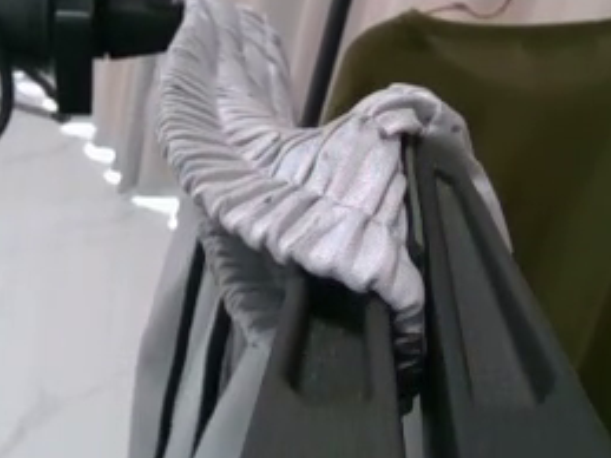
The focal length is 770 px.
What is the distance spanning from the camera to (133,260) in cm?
184.2

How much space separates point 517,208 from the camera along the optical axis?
0.622m

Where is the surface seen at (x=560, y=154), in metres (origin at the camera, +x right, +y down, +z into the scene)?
(0.208, -0.061, 0.616)

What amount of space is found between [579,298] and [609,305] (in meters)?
0.037

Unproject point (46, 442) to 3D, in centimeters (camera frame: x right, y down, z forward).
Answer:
(-45.2, 37.2, 135.7)

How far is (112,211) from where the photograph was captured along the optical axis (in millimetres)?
2013

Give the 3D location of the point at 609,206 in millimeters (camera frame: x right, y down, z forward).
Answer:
(255, -19, 633)

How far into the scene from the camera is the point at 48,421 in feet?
4.616

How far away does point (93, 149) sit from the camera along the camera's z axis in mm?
2278

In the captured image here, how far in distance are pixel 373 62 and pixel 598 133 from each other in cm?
19.8

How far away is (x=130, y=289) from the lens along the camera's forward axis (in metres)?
1.755

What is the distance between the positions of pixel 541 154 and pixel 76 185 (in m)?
1.688

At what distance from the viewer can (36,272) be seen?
175.4cm

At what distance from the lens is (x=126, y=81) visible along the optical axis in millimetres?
2147

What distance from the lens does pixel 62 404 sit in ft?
4.738

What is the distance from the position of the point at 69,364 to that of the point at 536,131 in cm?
118.5
